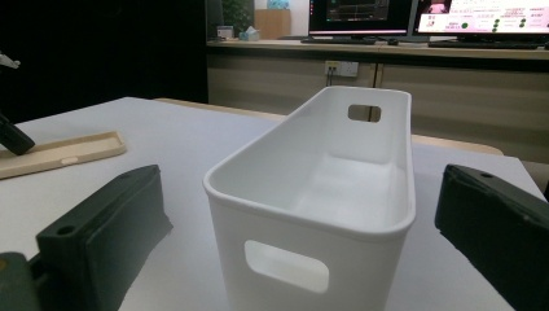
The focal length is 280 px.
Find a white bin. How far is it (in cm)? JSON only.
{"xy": [324, 195], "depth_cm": 30.0}
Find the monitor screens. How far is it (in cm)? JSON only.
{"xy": [414, 13], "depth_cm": 154.2}
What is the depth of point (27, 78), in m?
1.188
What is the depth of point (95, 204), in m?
0.066
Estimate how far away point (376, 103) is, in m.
0.345
